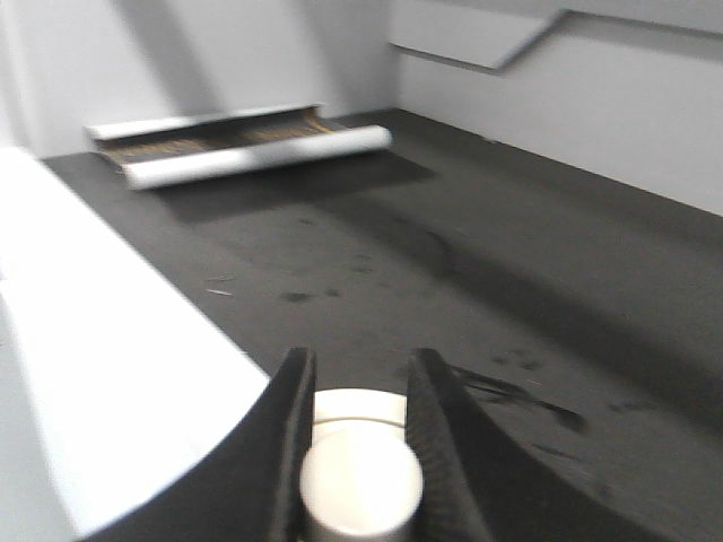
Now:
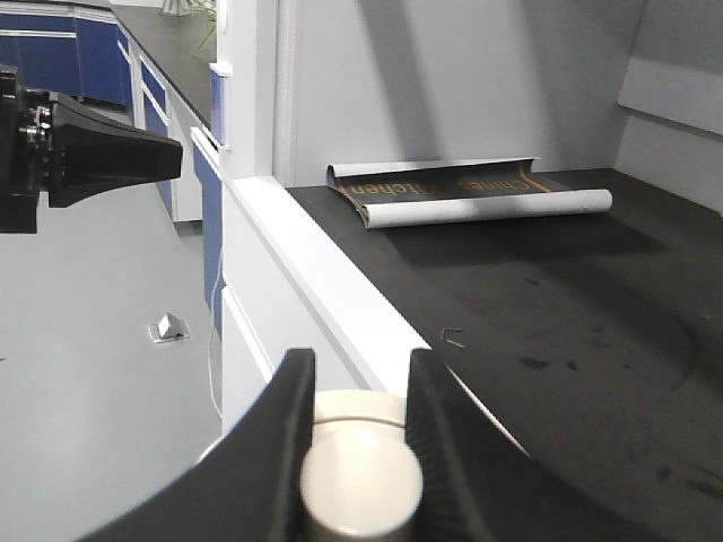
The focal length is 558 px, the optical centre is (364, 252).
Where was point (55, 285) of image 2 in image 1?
out of view
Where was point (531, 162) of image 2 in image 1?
[317, 107]
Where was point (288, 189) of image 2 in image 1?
[40, 159]
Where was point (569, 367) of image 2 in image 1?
[331, 295]
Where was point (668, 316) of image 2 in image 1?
[427, 235]
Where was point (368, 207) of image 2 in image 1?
[134, 168]
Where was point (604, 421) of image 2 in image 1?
[356, 338]
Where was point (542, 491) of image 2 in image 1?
on the gripper
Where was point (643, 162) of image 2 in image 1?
[420, 98]
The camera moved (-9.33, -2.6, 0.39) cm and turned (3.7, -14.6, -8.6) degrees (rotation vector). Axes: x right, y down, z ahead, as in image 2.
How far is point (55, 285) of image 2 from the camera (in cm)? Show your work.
Match in image 1: out of view, so can't triangulate
Estimated depth ≈ 203.9 cm
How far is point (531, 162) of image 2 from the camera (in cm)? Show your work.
Match in image 1: (317, 107)
Lens distortion: small
Without the rotation = (317, 107) rotated by (-3.7, 14.6, 8.6) degrees = (479, 148)
Shift in x = 479 - 531 = -52 px
Pixels from centre = 479 - 364 = 115 px
Depth = (focal length × move right - pixels from centre × move ahead) / shift = (558 × (-9.33) - 115 × 0.39) / (-52) = (-5206.14 - 44.85) / (-52) = -5250.99 / (-52) = 101.0 cm
